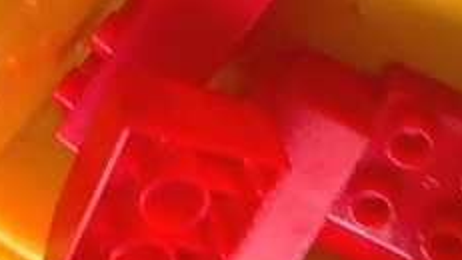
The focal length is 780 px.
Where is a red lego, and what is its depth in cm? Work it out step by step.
Position in the image: (177, 169)
Edge pixels: (71, 173), (237, 247)
Size in pixels = sqrt((237 - 71)^2 + (247 - 173)^2) = 182 px
True size: about 3.4 cm
Depth = focal length * true size / size in pixels = 780 * 3.4 / 182 = 14.6 cm
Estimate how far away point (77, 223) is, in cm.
14.1
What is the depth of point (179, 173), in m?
0.134
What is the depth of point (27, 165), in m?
0.178
